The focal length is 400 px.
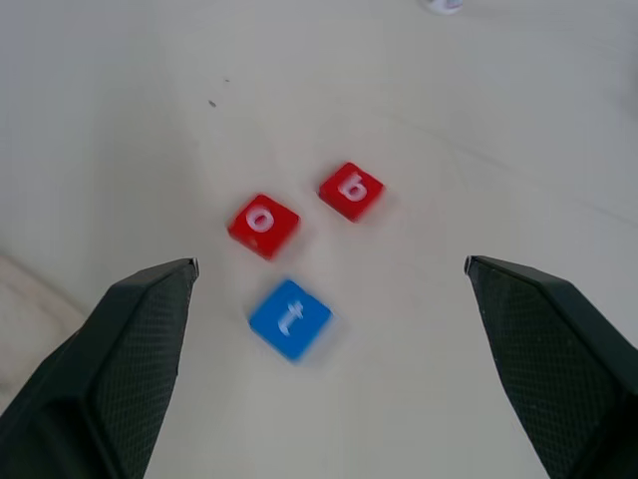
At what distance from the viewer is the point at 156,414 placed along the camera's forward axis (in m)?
0.078

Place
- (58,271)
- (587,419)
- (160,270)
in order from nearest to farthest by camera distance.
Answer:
(587,419) < (160,270) < (58,271)

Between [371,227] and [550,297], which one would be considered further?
[371,227]

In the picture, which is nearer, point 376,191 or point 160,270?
point 160,270

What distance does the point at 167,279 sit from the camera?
84mm

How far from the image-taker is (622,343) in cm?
6.2

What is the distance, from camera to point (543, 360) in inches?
2.81

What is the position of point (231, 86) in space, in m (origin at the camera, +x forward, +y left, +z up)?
(0.317, 0.066, 0.124)

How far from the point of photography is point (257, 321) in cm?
20.3

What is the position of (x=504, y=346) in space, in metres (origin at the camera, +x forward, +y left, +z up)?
(0.086, -0.042, -0.023)

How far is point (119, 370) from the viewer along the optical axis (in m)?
0.063

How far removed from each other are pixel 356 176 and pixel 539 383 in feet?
0.635

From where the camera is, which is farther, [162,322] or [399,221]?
[399,221]

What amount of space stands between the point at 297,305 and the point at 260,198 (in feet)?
0.228

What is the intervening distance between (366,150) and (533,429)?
23.6 cm

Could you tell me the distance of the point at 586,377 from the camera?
61 millimetres

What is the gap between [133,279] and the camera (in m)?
0.080

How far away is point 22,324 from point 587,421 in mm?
242

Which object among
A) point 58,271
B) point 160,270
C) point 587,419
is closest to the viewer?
point 587,419

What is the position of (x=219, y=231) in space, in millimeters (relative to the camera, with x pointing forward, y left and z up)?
(244, 58, 5)

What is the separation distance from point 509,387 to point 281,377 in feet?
0.438

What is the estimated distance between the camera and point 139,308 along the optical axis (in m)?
0.070

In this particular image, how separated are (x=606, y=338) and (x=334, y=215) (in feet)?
0.647
